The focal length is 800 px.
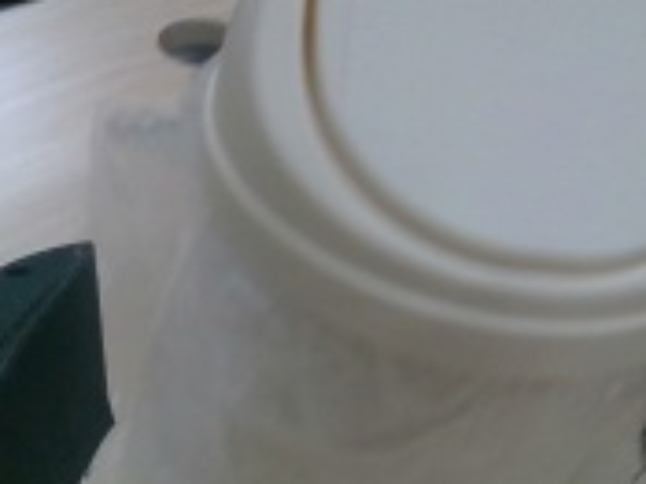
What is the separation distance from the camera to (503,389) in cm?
16.8

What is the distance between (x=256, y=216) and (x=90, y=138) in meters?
0.243

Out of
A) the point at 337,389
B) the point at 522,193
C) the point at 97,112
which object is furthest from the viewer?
the point at 97,112

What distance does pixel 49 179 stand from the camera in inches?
14.18

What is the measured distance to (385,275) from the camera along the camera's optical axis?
0.155m

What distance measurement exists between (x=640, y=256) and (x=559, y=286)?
0.064 ft

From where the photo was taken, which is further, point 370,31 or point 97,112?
point 97,112

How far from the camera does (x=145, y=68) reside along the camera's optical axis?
43.1cm

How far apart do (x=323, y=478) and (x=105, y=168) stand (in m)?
0.214

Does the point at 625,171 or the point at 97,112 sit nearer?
the point at 625,171

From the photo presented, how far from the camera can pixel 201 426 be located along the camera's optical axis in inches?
7.82

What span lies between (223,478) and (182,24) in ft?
1.076

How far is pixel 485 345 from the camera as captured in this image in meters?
0.157

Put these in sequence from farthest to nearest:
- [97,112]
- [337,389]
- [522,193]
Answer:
[97,112]
[337,389]
[522,193]

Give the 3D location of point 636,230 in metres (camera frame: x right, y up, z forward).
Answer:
(0.062, 0.002, 0.160)

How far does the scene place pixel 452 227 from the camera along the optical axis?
0.152 m

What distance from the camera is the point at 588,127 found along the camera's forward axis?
0.161 meters

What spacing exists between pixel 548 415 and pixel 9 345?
0.134 meters

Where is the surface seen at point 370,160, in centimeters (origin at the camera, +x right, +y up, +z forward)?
(0.9, 1.6, 15.5)

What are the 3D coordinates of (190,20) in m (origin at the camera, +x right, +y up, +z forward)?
(-0.079, 0.131, 0.471)

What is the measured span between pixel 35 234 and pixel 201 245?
174 mm

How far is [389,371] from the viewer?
0.168m

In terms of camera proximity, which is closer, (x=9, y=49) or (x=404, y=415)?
(x=404, y=415)
